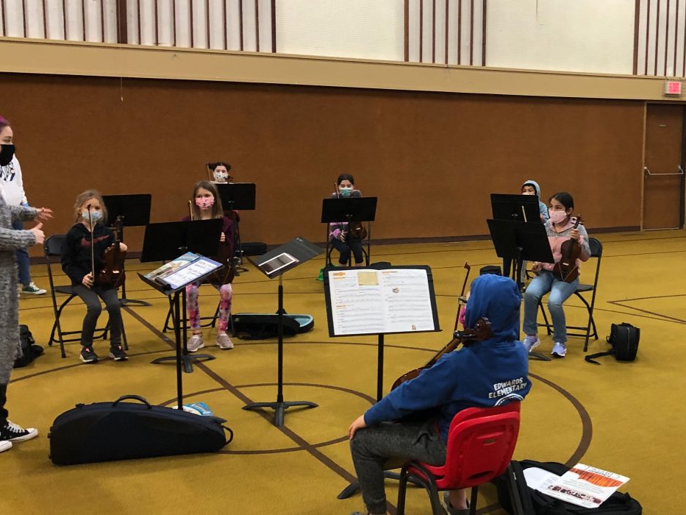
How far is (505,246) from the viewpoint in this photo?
20.9 feet

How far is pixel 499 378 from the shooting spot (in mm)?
3043

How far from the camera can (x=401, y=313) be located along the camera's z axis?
13.2 ft

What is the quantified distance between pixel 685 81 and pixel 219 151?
405 inches

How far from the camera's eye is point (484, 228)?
1490 cm

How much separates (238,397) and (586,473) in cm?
257

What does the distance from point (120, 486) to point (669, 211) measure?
15619 mm

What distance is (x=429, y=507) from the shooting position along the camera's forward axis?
148 inches

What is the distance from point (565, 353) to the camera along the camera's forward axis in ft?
21.4

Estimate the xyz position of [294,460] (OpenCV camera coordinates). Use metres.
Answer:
(-0.28, 1.16, 4.32)

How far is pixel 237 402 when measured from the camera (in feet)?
17.5

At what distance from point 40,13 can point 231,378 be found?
7899 mm

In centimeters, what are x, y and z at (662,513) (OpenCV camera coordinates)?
(154, 123, 366)

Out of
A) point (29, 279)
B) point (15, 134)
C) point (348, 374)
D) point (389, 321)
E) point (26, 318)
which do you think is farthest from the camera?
point (15, 134)

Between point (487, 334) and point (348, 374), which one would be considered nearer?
point (487, 334)

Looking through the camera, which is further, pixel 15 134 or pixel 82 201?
pixel 15 134

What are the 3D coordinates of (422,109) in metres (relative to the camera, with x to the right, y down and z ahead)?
(1.47, -2.73, 14.02)

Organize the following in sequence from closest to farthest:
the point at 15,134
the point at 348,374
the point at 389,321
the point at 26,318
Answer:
the point at 389,321, the point at 348,374, the point at 26,318, the point at 15,134

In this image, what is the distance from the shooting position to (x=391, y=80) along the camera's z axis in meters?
13.6

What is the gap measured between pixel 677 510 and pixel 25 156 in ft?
34.1

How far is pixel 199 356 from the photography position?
6.44m

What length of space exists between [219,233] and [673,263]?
852cm

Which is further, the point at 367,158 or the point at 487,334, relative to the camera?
the point at 367,158
